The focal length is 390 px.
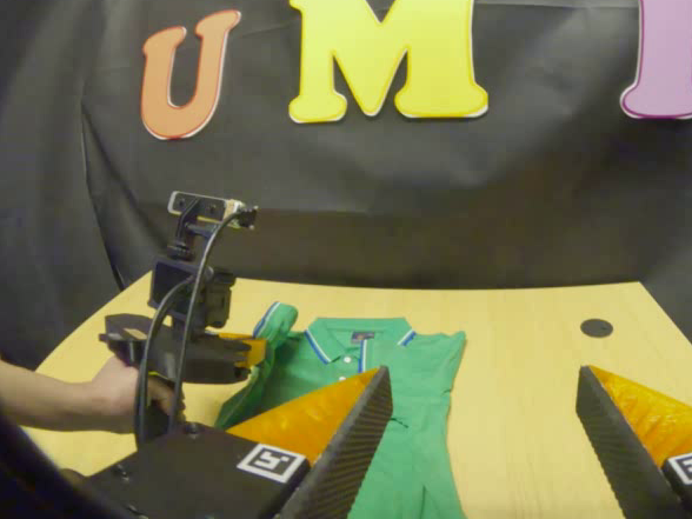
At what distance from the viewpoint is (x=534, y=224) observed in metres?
0.58

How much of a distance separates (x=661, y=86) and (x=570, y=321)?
1.560ft

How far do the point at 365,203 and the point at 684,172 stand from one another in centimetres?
57.4

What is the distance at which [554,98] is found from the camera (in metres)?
0.46

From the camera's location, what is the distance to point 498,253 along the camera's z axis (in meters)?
0.64

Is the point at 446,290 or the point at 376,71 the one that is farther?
the point at 446,290

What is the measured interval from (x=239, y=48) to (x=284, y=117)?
20.3cm

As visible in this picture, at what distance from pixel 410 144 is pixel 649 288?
56.8 centimetres

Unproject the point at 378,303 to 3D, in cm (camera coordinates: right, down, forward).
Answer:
(5.7, 9.0, 69.4)

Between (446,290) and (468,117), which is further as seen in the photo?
(446,290)

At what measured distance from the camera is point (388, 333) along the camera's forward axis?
1.946 feet

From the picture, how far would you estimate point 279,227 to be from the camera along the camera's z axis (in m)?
0.73

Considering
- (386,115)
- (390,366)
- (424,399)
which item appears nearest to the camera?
(424,399)

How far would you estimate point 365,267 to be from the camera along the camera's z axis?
0.73 meters

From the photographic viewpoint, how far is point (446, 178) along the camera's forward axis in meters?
0.58

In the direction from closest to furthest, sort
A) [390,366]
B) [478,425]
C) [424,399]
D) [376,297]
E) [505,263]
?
[478,425], [424,399], [390,366], [505,263], [376,297]

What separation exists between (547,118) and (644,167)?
201 millimetres

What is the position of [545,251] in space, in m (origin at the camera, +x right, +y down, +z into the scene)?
(0.353, -0.011, 0.608)

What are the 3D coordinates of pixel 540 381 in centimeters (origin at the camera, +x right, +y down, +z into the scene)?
(24.0, 19.5, 43.3)

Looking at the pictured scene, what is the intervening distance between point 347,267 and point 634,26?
71.2 centimetres

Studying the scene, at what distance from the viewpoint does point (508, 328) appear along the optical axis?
0.56m

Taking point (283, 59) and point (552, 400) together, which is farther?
point (283, 59)

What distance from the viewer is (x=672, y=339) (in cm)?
41.3
